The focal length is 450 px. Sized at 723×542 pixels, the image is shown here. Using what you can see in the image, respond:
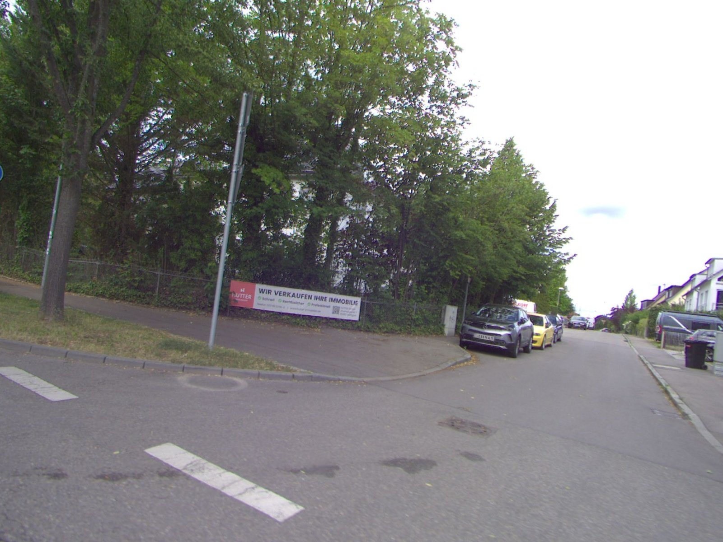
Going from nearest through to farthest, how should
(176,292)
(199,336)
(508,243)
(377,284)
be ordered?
1. (199,336)
2. (176,292)
3. (377,284)
4. (508,243)

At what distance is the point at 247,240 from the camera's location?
43.1 feet

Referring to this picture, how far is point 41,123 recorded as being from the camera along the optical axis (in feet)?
46.0

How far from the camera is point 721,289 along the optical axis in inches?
1630

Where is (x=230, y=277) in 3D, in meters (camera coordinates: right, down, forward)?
(-4.35, 0.20, 14.78)

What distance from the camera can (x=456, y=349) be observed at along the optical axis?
12844mm

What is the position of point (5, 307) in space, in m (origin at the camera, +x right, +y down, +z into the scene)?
(-7.13, 0.70, 8.82)

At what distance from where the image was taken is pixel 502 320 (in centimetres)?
1407

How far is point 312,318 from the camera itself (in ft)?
43.6

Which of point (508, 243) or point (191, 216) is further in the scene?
point (508, 243)

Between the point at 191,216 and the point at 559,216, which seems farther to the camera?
the point at 559,216

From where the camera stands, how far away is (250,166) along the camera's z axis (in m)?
12.4

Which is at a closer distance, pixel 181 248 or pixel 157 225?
pixel 181 248

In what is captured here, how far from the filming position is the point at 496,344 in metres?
13.3

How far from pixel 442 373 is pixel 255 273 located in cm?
657

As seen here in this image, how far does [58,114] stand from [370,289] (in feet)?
31.0

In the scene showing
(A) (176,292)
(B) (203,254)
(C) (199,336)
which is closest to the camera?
(C) (199,336)

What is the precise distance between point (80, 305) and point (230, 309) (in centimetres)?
368

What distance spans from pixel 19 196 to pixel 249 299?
29.8 feet

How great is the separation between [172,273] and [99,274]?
2.09m

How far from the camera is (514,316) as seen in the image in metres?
15.5

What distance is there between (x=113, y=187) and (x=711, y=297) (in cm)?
4902

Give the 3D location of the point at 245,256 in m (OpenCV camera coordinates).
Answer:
(-3.32, -0.39, 12.74)
